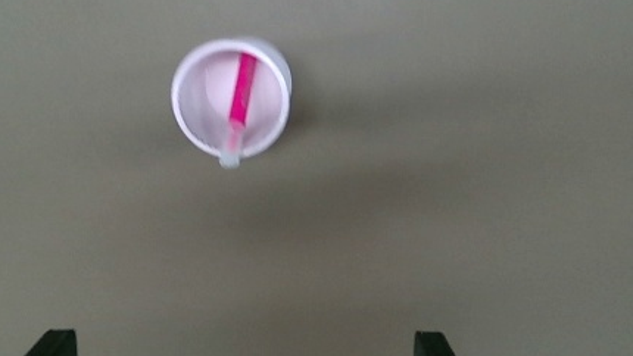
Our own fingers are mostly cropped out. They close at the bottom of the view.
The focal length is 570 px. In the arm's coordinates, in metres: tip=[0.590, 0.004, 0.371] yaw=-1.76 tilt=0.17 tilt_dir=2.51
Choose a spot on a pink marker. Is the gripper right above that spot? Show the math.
Pink marker: pixel (239, 136)
Spot straight below the gripper: (302, 99)
Error right in the picture ≈ -0.051 m
Error up in the picture ≈ -0.021 m
Picture right, in the arm's axes = (cos(yaw), sin(yaw)) = (cos(-1.76), sin(-1.76)) = (-0.188, -0.982)
Picture up, in the arm's axes = (-sin(yaw), cos(yaw)) = (0.982, -0.188)
Move = error right · picture right + error up · picture up = -0.051 · (-0.188, -0.982) + (-0.021) · (0.982, -0.188) = (-0.011, 0.054) m
Target = tip + move = (0.590, 0.004) + (-0.011, 0.054) = (0.579, 0.058) m
Distance to move = √((-0.011)² + 0.054²) = 0.055 m
Lined up (within 0.02 m)? 0.055 ≥ 0.02, so no
